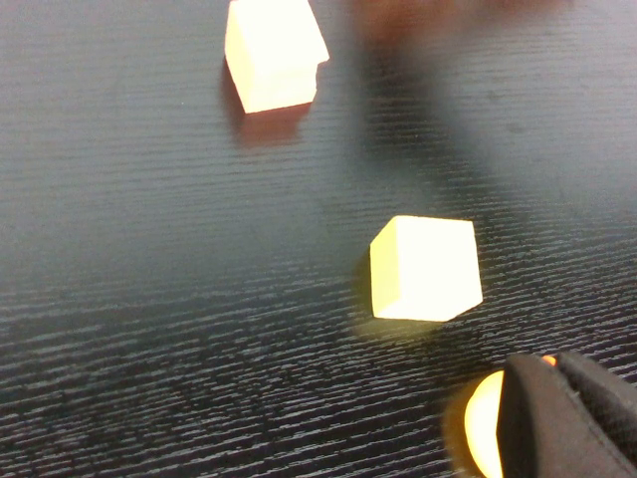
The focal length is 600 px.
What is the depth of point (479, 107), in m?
0.343
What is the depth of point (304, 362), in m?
0.263
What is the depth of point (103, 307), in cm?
25.4
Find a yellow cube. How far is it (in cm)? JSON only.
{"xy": [423, 258], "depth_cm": 25.4}
